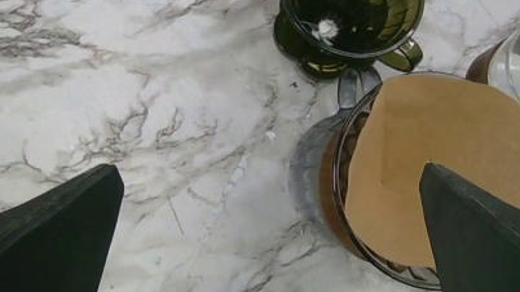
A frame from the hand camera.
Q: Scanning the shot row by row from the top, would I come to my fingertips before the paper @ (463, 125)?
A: No
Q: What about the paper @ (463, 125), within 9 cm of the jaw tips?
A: No
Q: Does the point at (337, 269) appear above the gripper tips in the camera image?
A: No
